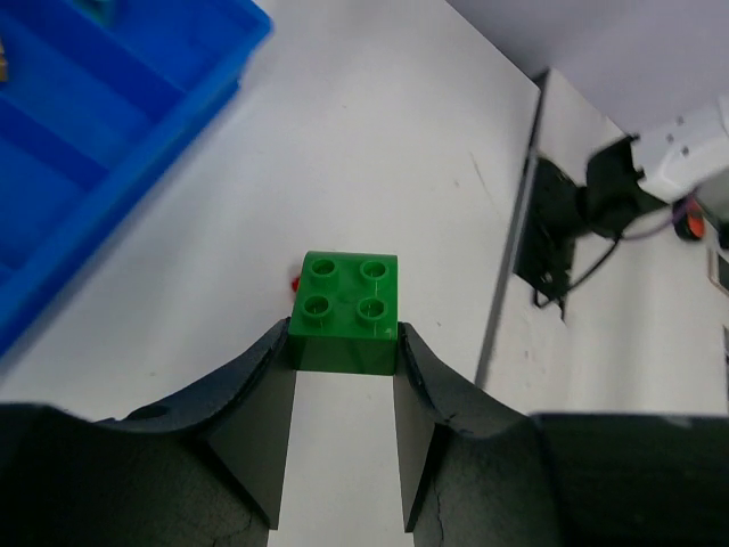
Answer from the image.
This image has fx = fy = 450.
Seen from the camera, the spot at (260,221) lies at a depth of thirty-nine centimetres.
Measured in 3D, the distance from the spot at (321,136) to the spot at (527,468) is forty-four centimetres.
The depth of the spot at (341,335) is thirteen centimetres.
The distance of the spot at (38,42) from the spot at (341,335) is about thirty-six centimetres.
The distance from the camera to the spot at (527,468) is four centimetres.
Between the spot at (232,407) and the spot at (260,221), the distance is thirty-two centimetres.
